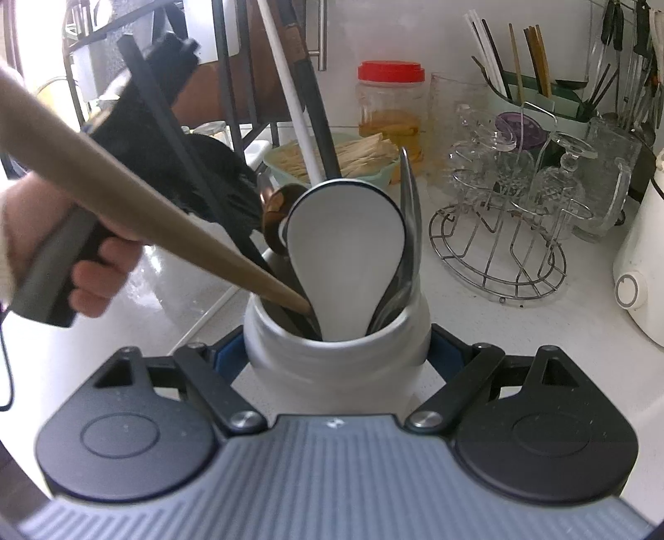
Q1. Can I get the width of the white spoon located at (347, 231)? [m] Answer in JSON.
A1. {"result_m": 0.037}

Q2. the depth at the white ceramic utensil jar located at (369, 374)? [m] Answer in JSON.
A2. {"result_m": 0.091}

